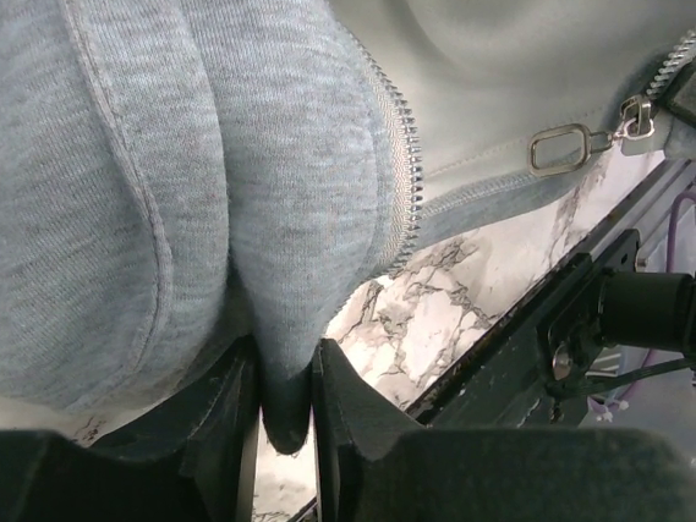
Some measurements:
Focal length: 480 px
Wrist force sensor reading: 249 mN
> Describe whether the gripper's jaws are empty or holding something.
The jaws are holding a pinched fold of grey fabric.
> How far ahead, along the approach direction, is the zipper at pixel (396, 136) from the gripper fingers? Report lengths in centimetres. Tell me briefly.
2.6 cm forward.
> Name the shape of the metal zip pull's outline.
Rounded rectangle
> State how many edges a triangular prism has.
A triangular prism has nine edges.
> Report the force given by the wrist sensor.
The wrist sensor reads 249 mN.
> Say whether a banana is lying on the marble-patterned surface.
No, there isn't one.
